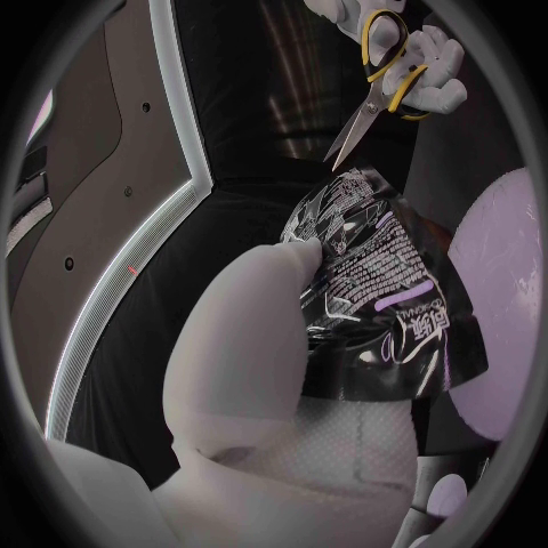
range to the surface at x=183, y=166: 117.3 cm
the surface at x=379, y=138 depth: 74.6 cm
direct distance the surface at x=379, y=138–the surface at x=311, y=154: 52.4 cm
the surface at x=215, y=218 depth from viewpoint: 123.6 cm
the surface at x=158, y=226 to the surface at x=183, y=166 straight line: 51.2 cm
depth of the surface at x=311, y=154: 106.0 cm
